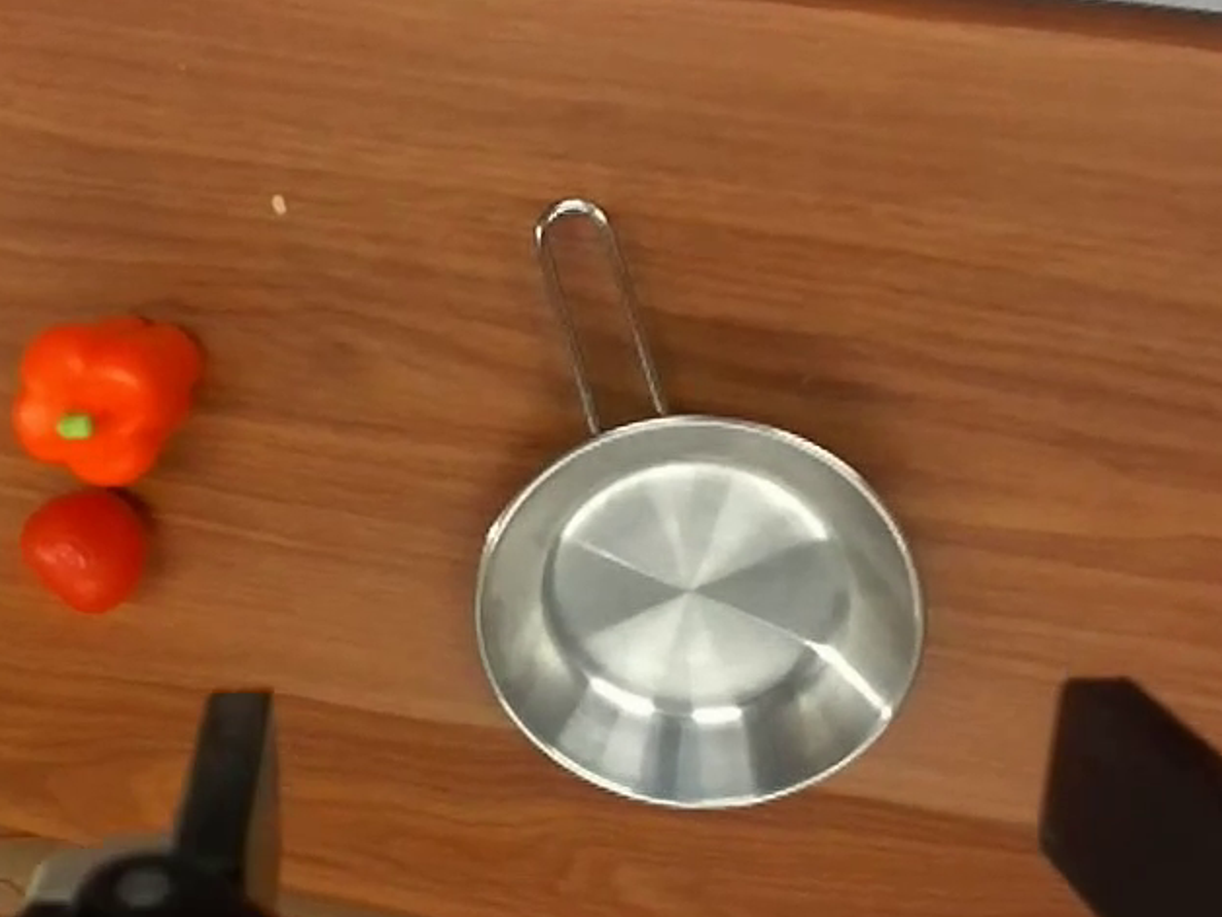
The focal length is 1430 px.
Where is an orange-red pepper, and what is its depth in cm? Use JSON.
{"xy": [104, 394], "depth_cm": 40.8}
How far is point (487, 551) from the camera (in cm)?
44.5
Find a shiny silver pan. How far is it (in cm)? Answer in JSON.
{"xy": [695, 614], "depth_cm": 45.9}
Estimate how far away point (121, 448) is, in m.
0.42
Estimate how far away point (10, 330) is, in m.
0.48
